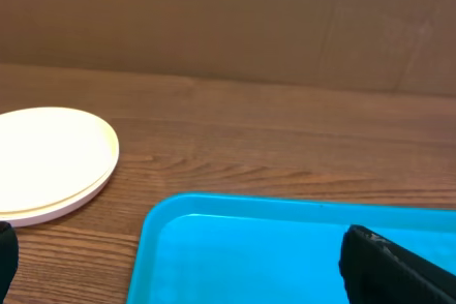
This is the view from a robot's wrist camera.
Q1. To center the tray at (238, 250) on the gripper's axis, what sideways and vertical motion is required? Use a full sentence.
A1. Aligning the claw with the tray at (238, 250) in the end effector's frame takes 5.0 cm to the right and 15.2 cm down.

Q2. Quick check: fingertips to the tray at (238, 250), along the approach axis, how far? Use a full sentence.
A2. The approach depth from the fingertips to the tray at (238, 250) is about 13.8 cm.

